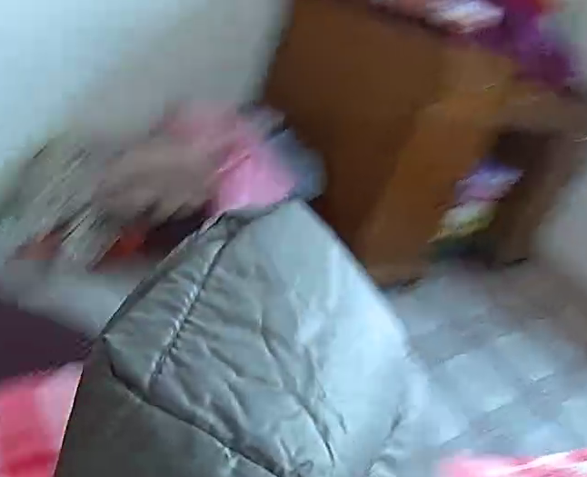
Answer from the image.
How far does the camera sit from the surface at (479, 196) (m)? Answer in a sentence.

The camera depth at the surface at (479, 196) is 1.75 m.

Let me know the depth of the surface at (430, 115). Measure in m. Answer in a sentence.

Measured from the camera, the surface at (430, 115) is 1.26 m away.

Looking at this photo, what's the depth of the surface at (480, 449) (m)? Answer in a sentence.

The surface at (480, 449) lies at roughly 1.17 m from the camera.

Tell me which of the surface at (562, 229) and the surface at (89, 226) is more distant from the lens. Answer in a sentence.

Checking the surface at (562, 229) against the surface at (89, 226), the farther from the camera turns out to be the surface at (562, 229).

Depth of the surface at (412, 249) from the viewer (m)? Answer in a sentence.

The picture puts the surface at (412, 249) at a depth of 1.55 m.

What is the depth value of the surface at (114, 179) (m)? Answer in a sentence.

In camera coordinates, the surface at (114, 179) has a depth of 1.27 m.

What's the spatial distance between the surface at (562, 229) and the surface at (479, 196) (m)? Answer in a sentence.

distance from the surface at (562, 229) to the surface at (479, 196) is roughly 0.64 m

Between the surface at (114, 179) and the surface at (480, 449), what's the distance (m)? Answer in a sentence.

Taking depth into account, the surface at (114, 179) and the surface at (480, 449) are 1.05 m apart.

